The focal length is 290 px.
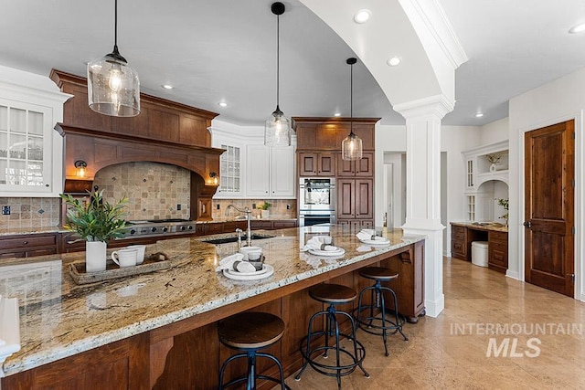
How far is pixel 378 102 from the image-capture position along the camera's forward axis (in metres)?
4.60

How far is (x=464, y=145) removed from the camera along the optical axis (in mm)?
6215

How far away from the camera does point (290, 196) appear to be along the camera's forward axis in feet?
20.0

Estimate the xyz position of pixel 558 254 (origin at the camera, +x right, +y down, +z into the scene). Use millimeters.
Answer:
(3519, 787, 3791)

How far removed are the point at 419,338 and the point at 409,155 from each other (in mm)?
1889

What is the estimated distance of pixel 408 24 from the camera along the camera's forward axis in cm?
220

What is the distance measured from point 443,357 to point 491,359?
14.3 inches

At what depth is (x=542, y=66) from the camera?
3.48m

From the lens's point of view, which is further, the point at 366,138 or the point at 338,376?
the point at 366,138

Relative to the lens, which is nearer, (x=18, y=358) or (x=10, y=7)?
(x=18, y=358)

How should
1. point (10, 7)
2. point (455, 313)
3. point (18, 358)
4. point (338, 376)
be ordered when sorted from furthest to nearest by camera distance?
point (455, 313)
point (10, 7)
point (338, 376)
point (18, 358)

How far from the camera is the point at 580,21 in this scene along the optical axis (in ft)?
8.55

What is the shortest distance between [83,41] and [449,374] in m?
4.38

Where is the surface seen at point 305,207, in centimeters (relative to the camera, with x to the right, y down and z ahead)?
(25, 24, 538)

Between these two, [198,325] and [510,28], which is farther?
[510,28]

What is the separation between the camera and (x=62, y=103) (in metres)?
3.64

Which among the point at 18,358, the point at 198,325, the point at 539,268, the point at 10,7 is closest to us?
the point at 18,358

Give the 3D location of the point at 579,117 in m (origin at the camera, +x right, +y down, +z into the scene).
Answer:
(3.56, -0.96, 3.55)

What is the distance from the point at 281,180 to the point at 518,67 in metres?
4.14

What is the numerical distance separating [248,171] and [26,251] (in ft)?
12.1

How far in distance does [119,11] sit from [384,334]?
3457 mm

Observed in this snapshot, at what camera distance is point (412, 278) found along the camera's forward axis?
9.45 ft

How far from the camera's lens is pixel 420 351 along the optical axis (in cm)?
239
